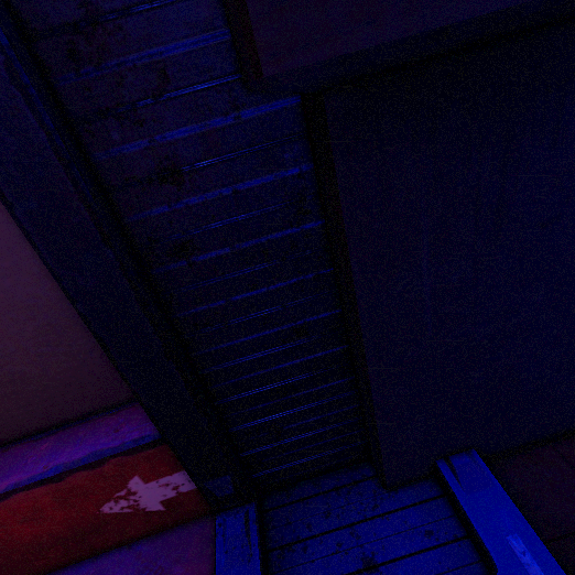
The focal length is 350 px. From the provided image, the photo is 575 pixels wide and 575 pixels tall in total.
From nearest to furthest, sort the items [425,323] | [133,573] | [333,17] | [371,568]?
[333,17] < [425,323] < [371,568] < [133,573]

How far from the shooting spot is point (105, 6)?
1.67 m

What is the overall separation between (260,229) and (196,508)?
298 centimetres

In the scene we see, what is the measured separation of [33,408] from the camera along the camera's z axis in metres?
3.22

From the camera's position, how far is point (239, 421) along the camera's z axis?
9.92ft

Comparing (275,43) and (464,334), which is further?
(464,334)

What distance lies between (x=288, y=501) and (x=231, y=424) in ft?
3.74

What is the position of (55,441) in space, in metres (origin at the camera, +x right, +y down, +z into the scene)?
(-2.16, 1.43, 3.23)

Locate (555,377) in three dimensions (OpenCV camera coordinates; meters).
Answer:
(2.25, 0.76, 2.92)

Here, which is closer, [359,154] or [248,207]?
[359,154]

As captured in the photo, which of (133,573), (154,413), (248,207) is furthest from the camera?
(133,573)

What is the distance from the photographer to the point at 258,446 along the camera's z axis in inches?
127

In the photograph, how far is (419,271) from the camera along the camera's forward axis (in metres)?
2.19

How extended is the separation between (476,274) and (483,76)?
1116 millimetres

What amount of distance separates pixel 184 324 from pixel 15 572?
3.28 metres

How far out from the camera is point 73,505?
122 inches

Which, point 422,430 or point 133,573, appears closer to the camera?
point 422,430

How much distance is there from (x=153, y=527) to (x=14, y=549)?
122cm

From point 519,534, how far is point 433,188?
8.72 feet

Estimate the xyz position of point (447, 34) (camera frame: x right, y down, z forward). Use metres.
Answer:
(0.62, -0.97, 1.39)

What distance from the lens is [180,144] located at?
1.98 metres

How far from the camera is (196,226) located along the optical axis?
86.4 inches

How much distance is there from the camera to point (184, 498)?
338 cm
